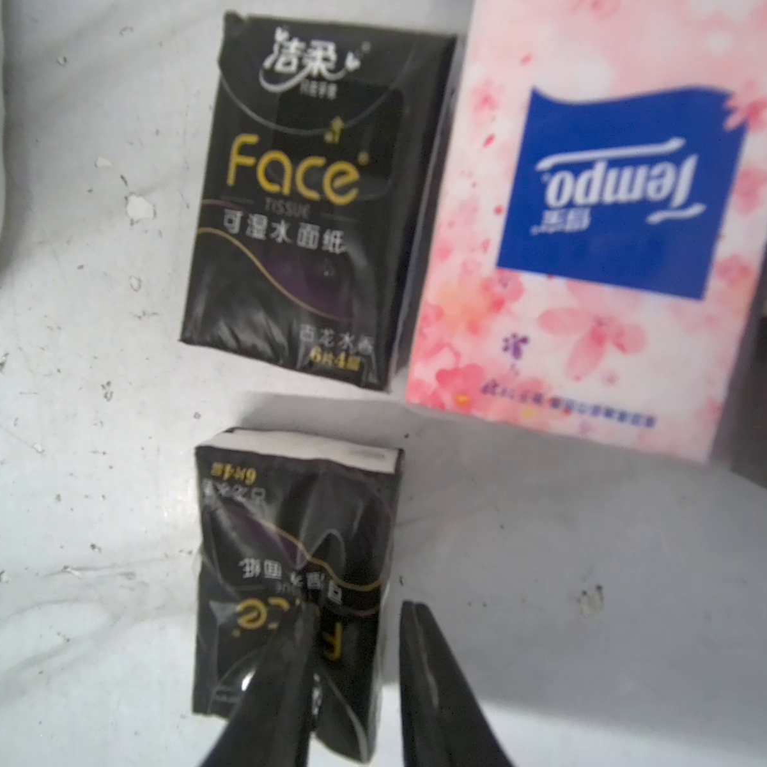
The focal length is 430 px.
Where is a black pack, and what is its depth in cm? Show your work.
Pixel: (293, 532)
Opposite edges: (198, 584), (382, 602)
Size in the image = √((382 − 198)² + (602 − 584)²) = 185 px
Physical size ≈ 4.1 cm
Depth = focal length × physical size / size in the image = 430 × 4.1 / 185 = 9.5 cm
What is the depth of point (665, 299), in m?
0.070
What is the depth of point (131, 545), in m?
0.126
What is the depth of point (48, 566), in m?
0.133
